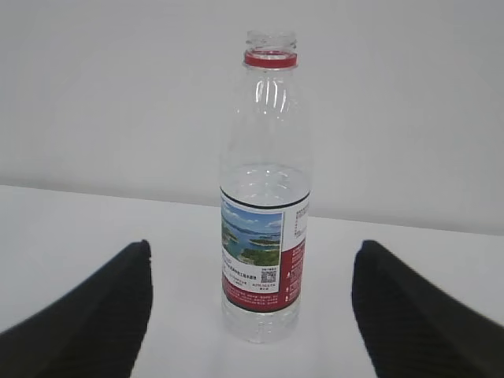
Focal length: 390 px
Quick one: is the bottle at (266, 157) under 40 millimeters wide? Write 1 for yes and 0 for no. 0
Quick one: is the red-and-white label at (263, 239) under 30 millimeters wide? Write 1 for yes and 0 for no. 0
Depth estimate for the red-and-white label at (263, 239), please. Approximately 25.3 centimeters.
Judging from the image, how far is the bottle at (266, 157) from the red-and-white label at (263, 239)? Just about 5.5 centimeters.
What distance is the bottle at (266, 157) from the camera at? Roughly 23.9 centimeters from the viewpoint.
